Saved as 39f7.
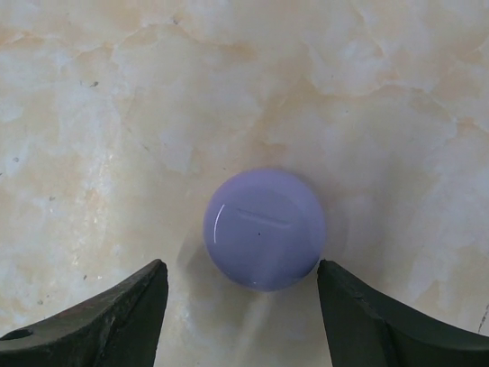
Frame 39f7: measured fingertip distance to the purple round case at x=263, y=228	1.9 cm
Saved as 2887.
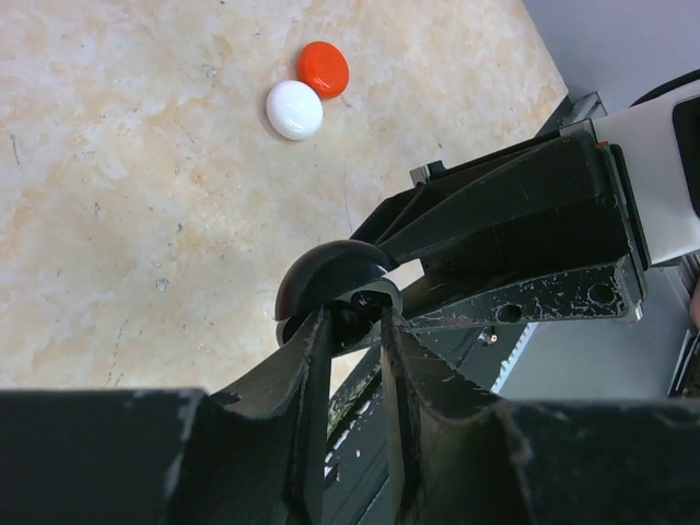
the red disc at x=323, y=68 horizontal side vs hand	left
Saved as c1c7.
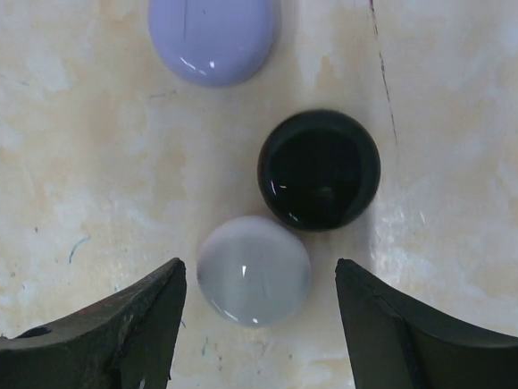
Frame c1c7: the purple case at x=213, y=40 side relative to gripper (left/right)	left
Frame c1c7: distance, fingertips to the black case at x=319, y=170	4.6 cm
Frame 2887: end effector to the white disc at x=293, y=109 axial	23.9 cm
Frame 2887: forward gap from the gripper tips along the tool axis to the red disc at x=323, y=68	28.6 cm
